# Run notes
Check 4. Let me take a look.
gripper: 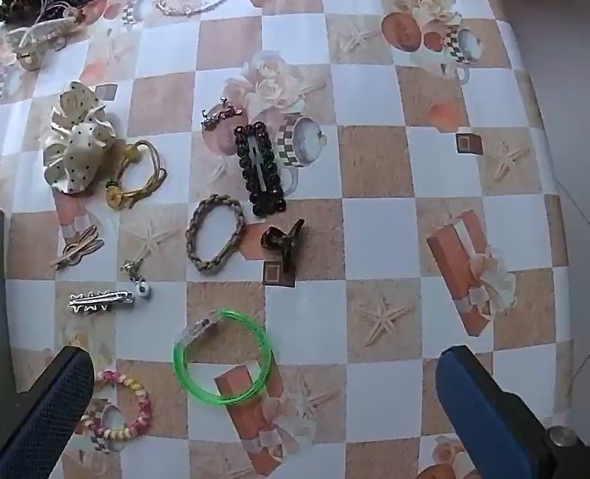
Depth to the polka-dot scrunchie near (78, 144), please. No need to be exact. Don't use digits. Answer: thirty centimetres
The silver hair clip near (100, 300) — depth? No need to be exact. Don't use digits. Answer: thirty-one centimetres
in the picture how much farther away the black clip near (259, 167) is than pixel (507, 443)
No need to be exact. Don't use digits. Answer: twenty-six centimetres
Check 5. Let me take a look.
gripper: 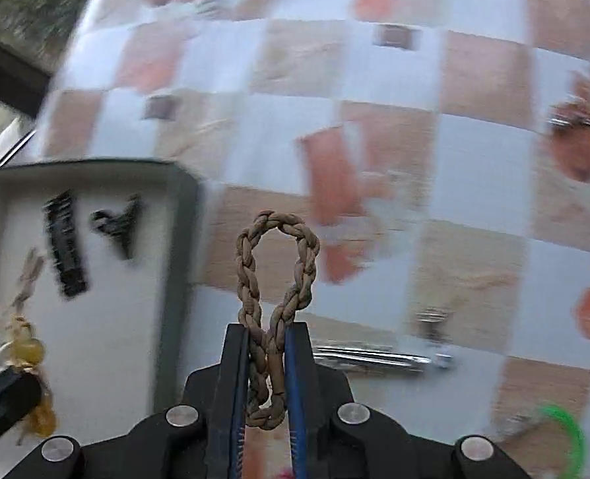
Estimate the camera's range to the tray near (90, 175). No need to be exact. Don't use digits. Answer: twenty-six centimetres
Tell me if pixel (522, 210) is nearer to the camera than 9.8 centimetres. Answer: no
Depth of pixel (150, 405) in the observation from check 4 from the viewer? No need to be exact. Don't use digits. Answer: thirty centimetres
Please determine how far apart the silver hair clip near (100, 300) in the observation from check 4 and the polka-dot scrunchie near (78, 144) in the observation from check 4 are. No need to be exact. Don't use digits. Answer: thirteen centimetres
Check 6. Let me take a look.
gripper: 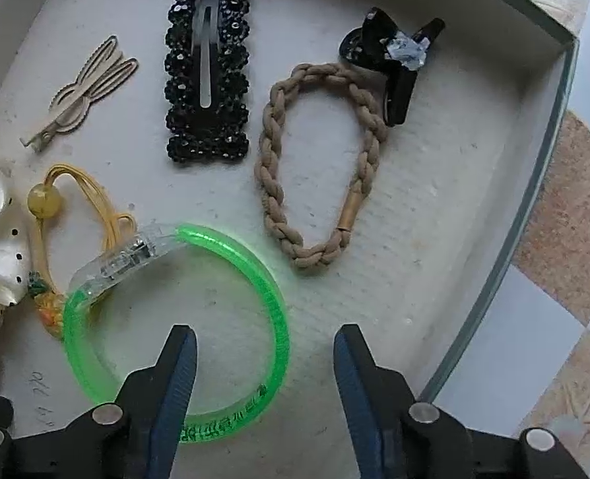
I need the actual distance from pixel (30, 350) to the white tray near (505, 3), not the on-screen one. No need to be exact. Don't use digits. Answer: twenty-two centimetres
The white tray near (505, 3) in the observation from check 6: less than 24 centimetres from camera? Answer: yes
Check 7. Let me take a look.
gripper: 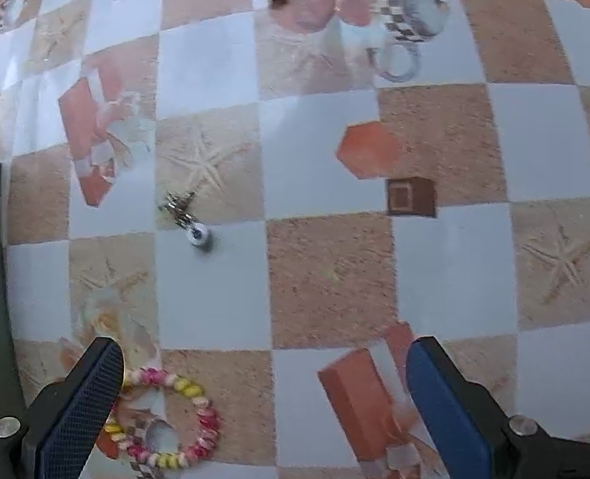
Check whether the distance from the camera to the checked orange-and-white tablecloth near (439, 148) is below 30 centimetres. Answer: yes
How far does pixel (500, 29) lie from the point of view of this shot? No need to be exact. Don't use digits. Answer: nineteen centimetres
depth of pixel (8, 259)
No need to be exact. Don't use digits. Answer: twenty-three centimetres
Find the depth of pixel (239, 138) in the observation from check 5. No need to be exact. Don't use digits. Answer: twenty-six centimetres
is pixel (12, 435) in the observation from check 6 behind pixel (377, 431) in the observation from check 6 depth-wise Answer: yes
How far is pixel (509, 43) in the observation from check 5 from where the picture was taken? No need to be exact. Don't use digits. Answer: twenty-two centimetres
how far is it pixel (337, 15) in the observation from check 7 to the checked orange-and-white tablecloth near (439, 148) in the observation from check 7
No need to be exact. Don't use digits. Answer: ten centimetres
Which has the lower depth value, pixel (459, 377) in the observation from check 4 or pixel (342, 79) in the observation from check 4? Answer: pixel (459, 377) in the observation from check 4
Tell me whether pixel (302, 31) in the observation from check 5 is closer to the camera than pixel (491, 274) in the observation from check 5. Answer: no
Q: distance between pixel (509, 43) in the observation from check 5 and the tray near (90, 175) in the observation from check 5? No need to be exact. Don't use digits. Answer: thirty-one centimetres
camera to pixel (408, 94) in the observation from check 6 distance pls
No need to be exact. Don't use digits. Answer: twelve centimetres
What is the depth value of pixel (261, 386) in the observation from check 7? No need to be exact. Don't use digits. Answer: twenty centimetres
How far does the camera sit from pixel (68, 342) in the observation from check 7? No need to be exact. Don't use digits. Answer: twenty-two centimetres
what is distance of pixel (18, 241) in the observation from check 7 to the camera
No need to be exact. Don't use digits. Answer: twenty-three centimetres
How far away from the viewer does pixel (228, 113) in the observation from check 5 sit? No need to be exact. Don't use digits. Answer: twenty-six centimetres
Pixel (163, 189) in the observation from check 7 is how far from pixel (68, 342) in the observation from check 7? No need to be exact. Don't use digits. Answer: twelve centimetres
